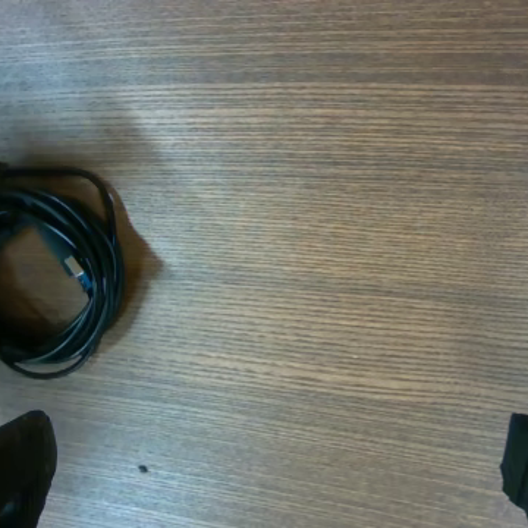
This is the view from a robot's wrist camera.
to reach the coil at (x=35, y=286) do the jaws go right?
nope
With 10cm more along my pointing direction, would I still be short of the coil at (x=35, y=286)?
yep
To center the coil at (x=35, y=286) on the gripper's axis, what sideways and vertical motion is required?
14.4cm left / 5.3cm down
